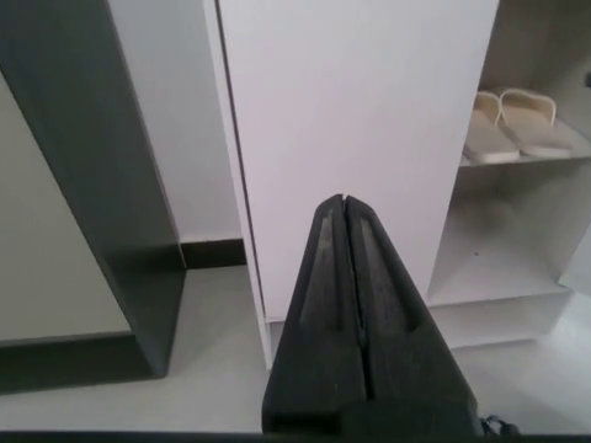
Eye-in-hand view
Query: Need to know if point column 294, row 247 is further from the camera than point column 142, row 196.
Result: no
Query: Can you measure point column 56, row 358 to point column 294, row 247 (inches)? Just the number.
Result: 16
Query: Report the depth value at point column 22, row 352. Use inches. Just the number.
Result: 24
Query: How far do you reckon point column 228, row 425 is from point column 142, row 196 (inches)? Just the number.
Result: 15
